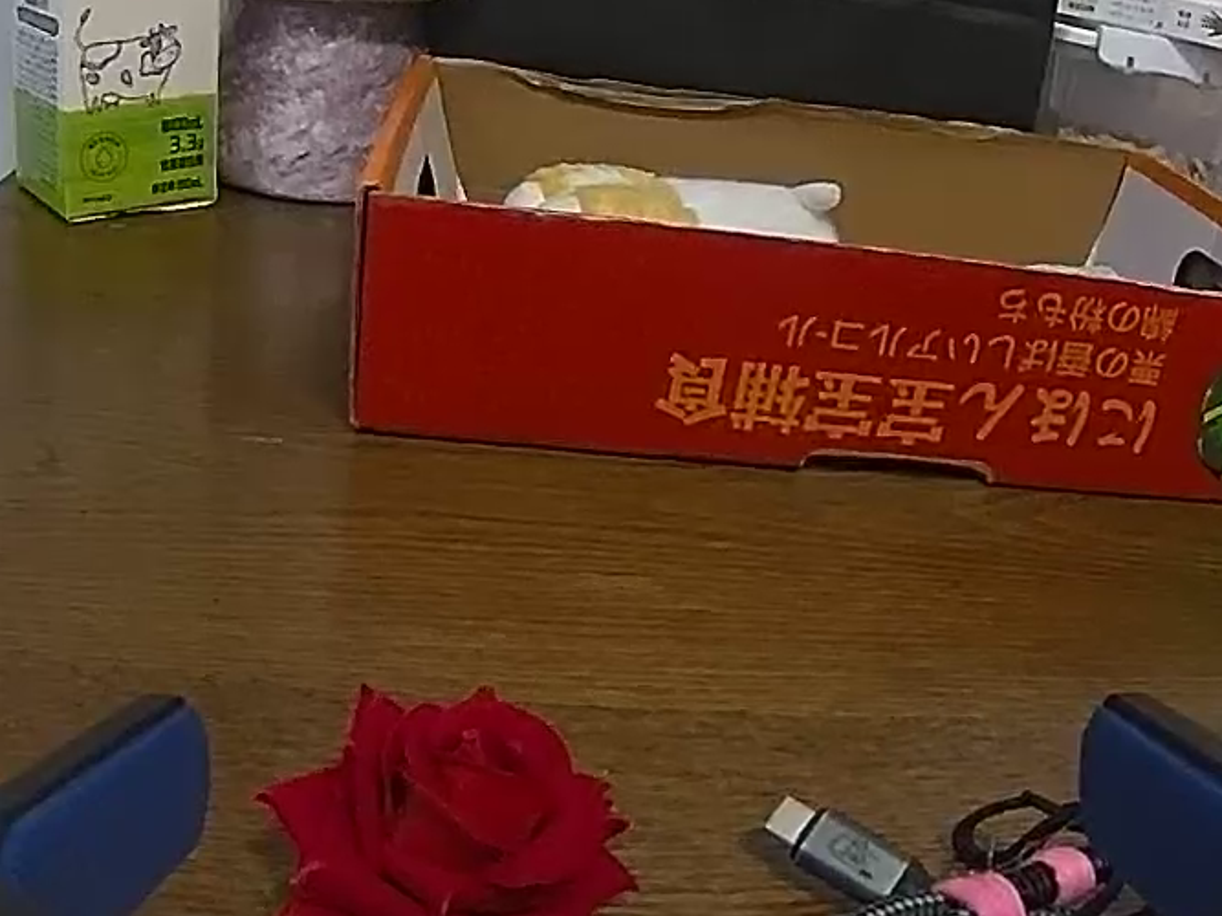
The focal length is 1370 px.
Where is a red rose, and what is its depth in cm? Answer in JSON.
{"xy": [453, 847], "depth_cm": 19.4}
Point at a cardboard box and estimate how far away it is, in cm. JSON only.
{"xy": [1206, 359], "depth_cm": 39.1}
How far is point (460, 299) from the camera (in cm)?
36.6
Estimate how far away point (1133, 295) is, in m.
0.379
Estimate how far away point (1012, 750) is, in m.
0.283
